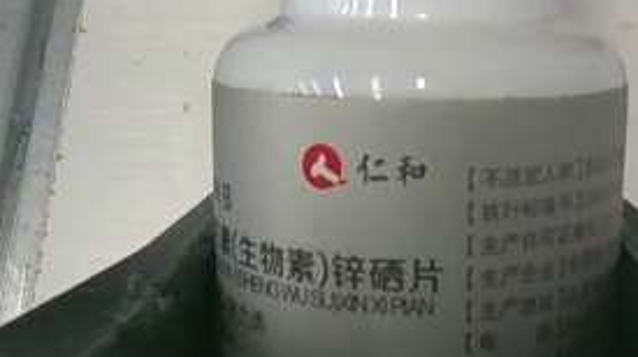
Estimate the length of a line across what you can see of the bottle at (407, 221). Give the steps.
Real span ≈ 4.7 cm
Edges: (216, 221), (620, 221)
Apparent span = 620 - 216 = 404 px
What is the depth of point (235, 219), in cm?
10.0
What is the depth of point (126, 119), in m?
0.298
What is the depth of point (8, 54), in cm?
30.8
